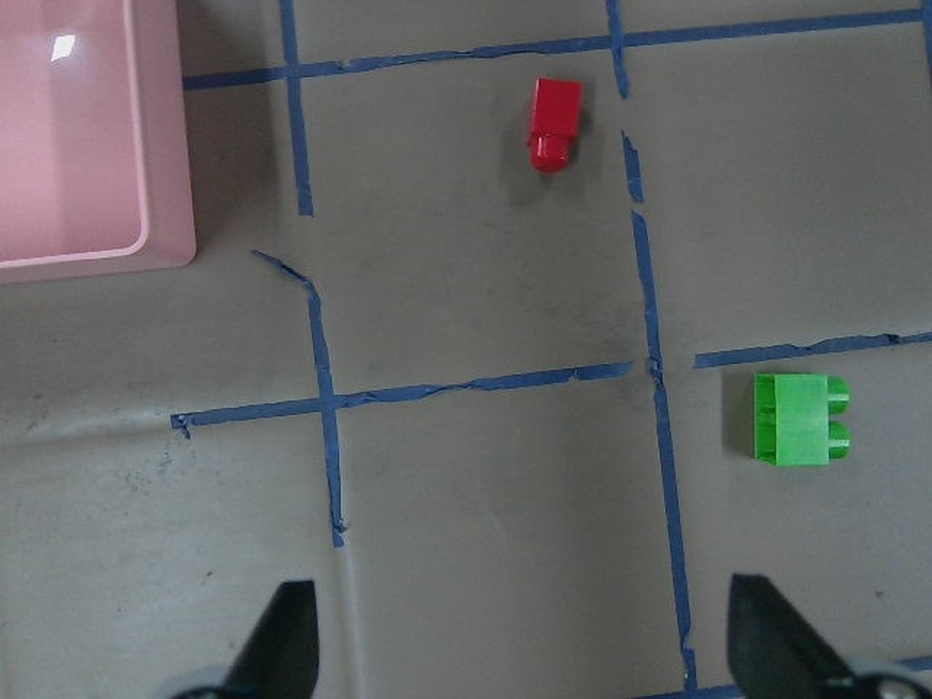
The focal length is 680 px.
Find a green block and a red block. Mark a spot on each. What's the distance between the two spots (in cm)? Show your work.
Green block: at (798, 420), depth: about 45.9 cm
Red block: at (554, 120), depth: about 45.7 cm
Gap in the image plane: about 26.2 cm
Depth gap = 45.9 - 45.7 = 0.2 cm
Distance = sqrt(gap in the image plane^2 + depth gap^2) = sqrt(26.2^2 + 0.2^2) = 26.2 cm
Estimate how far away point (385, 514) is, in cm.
48.0
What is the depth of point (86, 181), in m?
0.478
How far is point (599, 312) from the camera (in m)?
0.489
